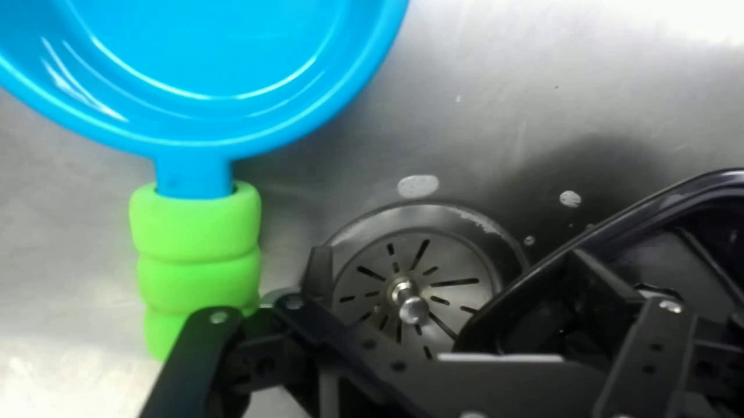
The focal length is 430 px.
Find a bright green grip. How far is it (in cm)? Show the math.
Location: (195, 235)
Edge pixels: (138, 271), (259, 270)
Apparent size = √((259 − 138)² + (271 − 270)²) = 121 px
Physical size ≈ 3.6 cm
Distance from the camera = focal length × physical size / apparent size = 430 × 3.6 / 121 = 12.8 cm
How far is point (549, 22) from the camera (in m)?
0.154
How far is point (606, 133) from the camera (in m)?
0.172
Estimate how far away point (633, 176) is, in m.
0.181
